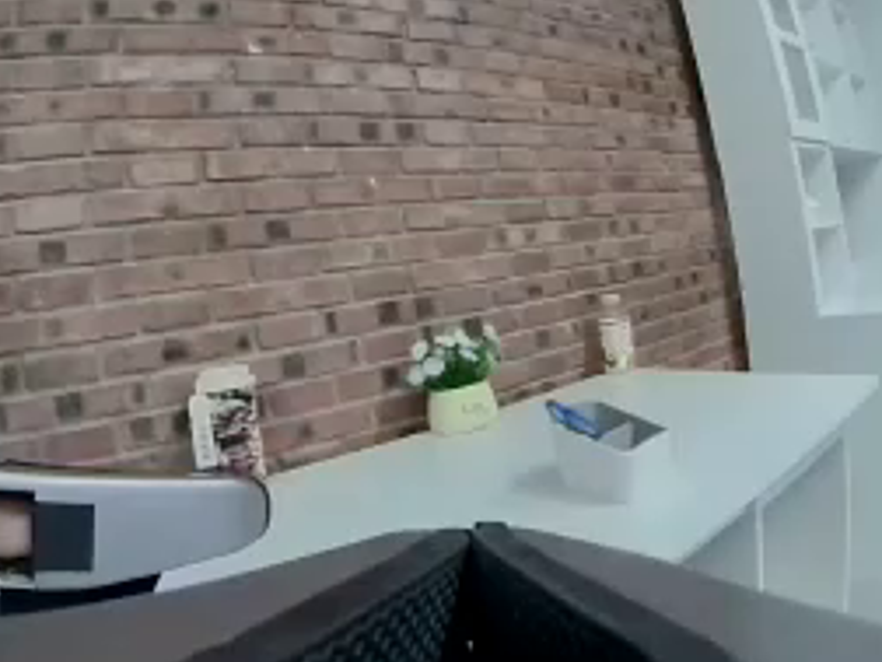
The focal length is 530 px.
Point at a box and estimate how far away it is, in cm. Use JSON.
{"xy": [624, 464], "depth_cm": 51.8}
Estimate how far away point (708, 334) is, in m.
1.510
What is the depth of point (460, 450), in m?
0.814
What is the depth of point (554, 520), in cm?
52.2
